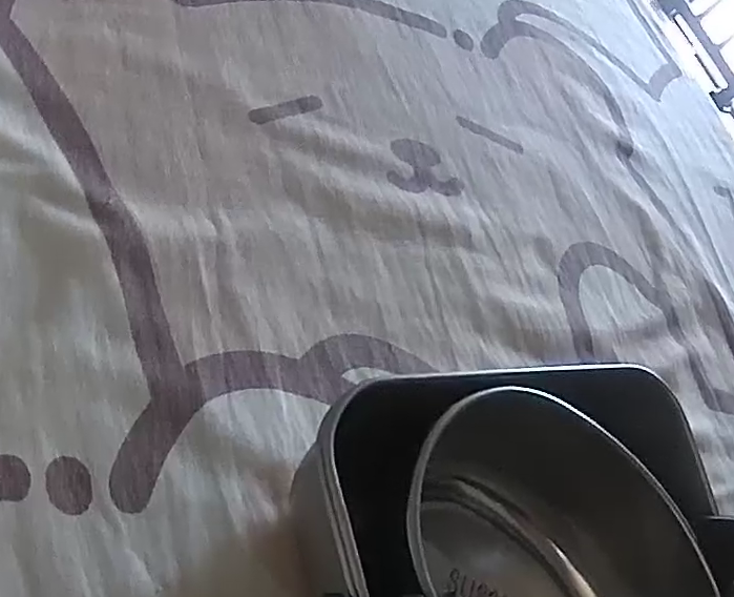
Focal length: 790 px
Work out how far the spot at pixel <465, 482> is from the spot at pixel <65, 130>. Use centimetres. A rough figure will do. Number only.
16
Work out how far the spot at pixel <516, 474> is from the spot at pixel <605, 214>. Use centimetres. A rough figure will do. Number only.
20
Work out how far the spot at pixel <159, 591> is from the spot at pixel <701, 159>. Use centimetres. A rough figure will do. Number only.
43
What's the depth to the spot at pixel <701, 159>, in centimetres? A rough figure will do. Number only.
47
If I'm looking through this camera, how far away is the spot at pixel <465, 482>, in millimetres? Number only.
202
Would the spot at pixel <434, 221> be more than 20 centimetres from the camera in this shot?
yes
